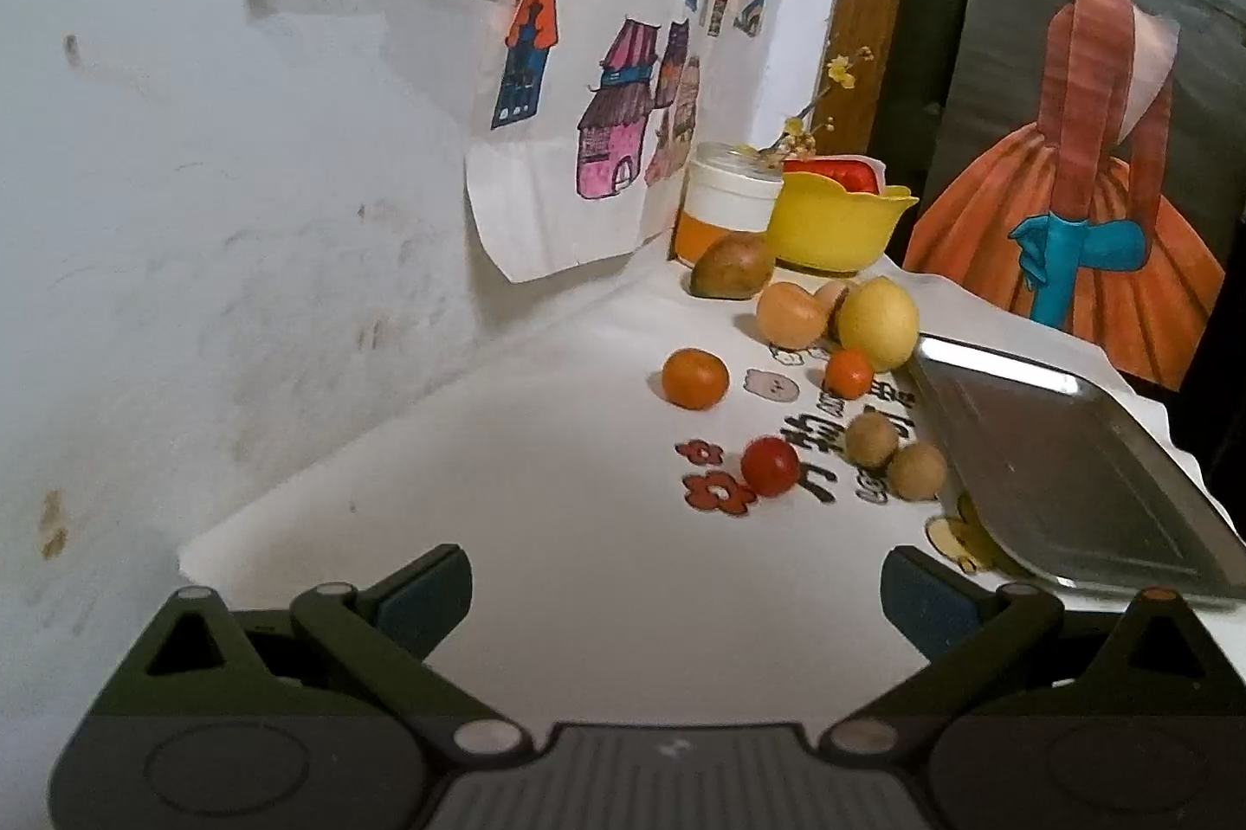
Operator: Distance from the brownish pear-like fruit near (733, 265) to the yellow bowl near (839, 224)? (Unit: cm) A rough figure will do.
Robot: about 17 cm
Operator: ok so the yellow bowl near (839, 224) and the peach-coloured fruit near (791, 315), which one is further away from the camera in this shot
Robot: the yellow bowl
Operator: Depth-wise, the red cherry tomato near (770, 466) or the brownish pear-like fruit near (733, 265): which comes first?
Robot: the red cherry tomato
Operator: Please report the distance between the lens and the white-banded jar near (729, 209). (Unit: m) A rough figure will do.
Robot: about 0.53 m
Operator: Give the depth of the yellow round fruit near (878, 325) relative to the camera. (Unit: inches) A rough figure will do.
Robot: about 16 in
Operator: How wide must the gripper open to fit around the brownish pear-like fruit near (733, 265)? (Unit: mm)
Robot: about 64 mm
